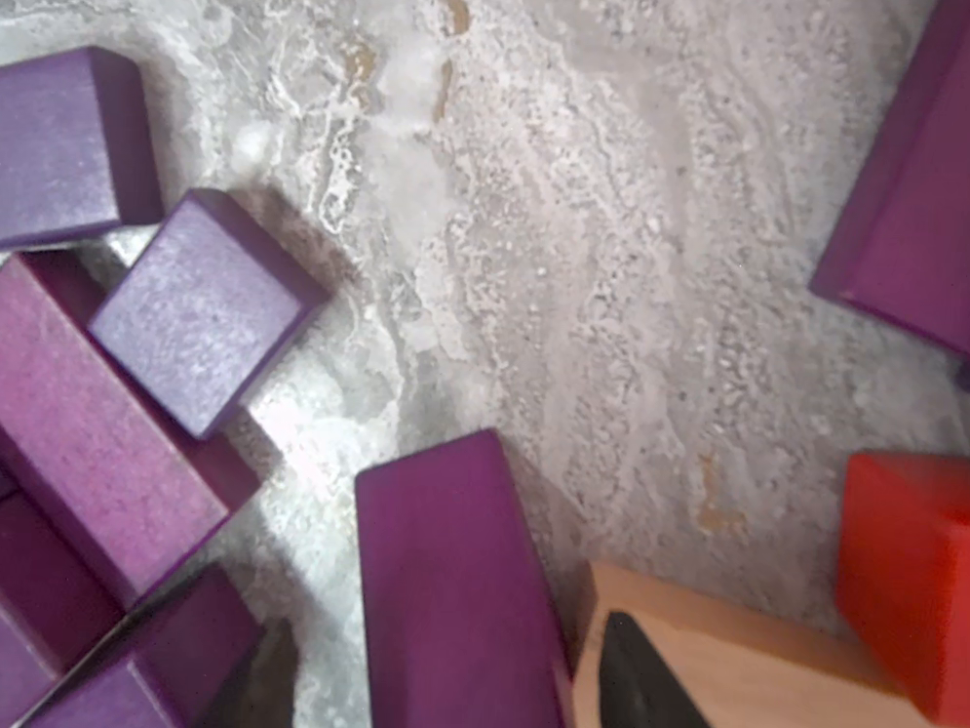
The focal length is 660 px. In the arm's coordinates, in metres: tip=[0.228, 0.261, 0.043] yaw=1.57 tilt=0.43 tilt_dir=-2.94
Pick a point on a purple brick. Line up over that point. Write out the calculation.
Purple brick: pixel (466, 654)
Going straight down, the gripper lands at: (446, 622)
Offset right in the image ≈ 0.003 m
Offset up in the image ≈ -0.004 m
Image right, in the arm's axes = (cos(yaw), sin(yaw)) = (cos(1.57), sin(1.57)) = (0.001, 1.000)
Image up, in the arm's axes = (-sin(yaw), cos(yaw)) = (-1.000, 0.001)
Move = offset right × image right + offset up × image up = 0.003 × (0.001, 1.000) + (-0.004) × (-1.000, 0.001) = (0.004, 0.003) m
Goal = tip + move = (0.228, 0.261) + (0.004, 0.003) = (0.232, 0.264) m
Distance to move = √(0.004² + 0.003²) = 0.005 m
Lined up before the move (within 0.02 m)? 0.005 < 0.02, so yes
